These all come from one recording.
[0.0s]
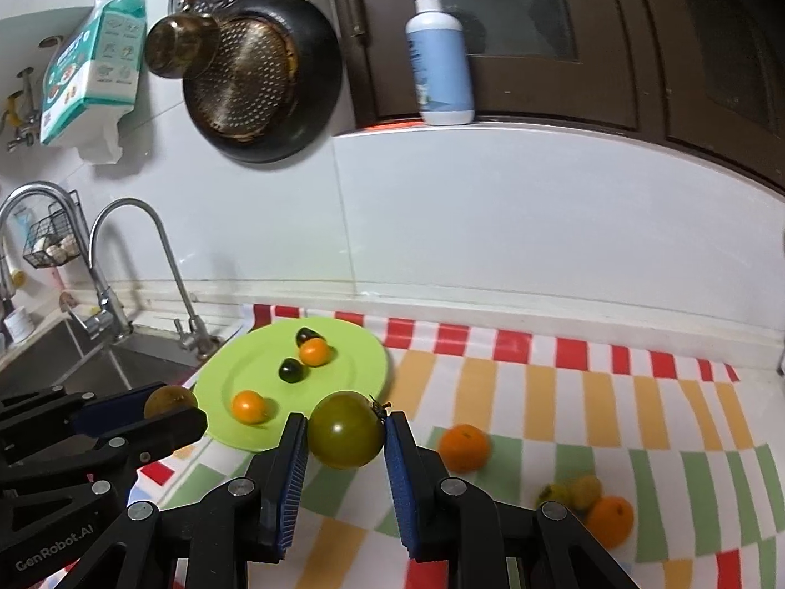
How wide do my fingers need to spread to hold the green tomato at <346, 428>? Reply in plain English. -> Measured across, the green tomato at <346, 428> comes to 0.026 m.
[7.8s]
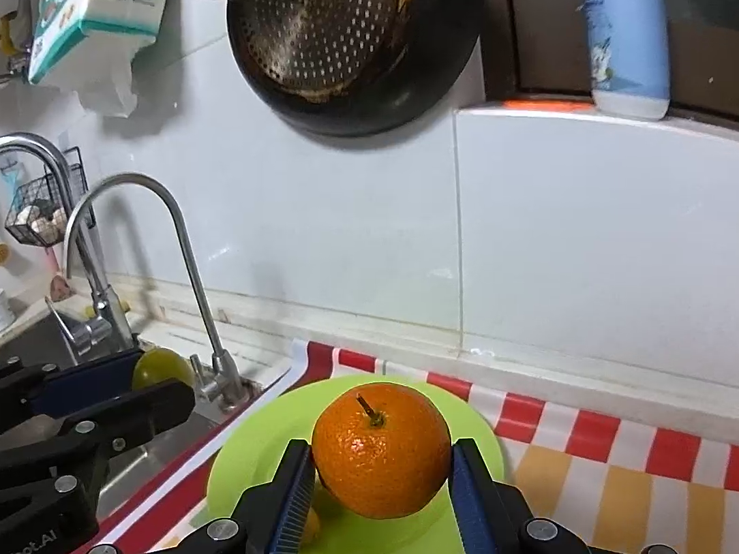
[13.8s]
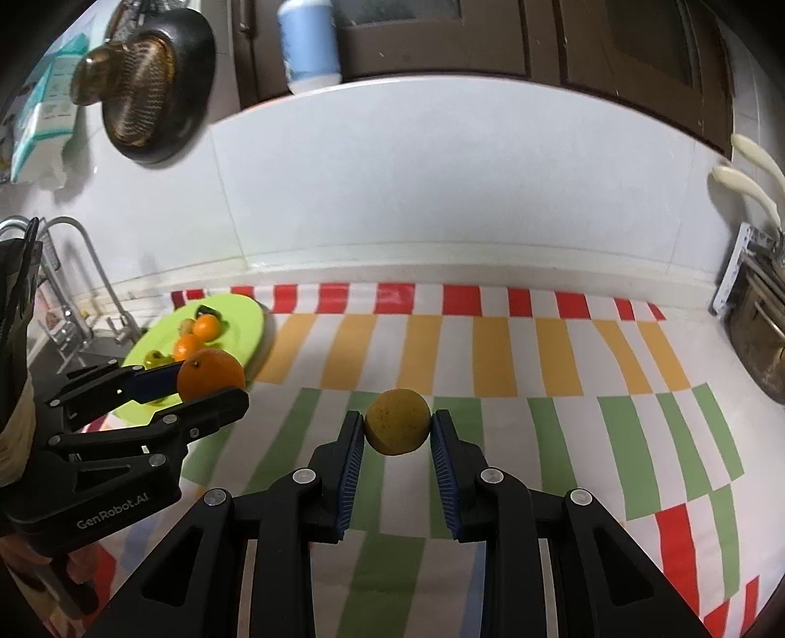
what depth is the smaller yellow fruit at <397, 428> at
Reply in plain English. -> The z-distance from the camera to the smaller yellow fruit at <397, 428> is 0.110 m.
